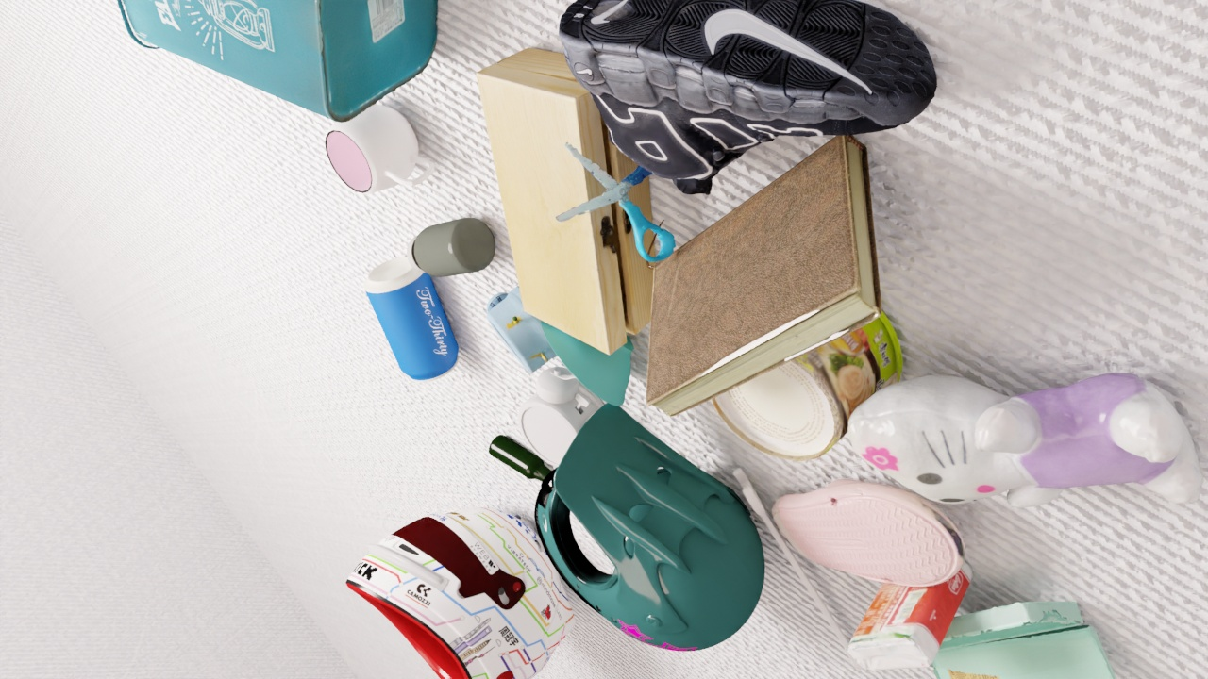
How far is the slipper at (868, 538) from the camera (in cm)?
79.5
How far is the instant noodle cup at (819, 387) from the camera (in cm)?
70.3
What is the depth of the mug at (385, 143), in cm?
91.2
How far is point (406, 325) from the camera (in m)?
1.039
